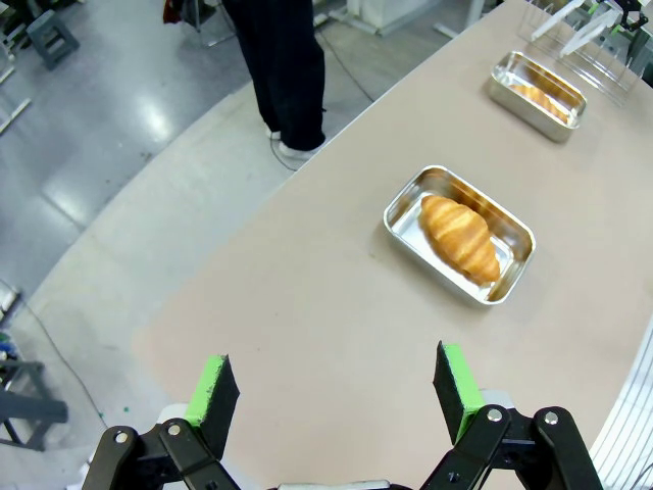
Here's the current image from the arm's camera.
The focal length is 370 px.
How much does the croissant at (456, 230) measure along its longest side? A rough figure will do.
14 centimetres
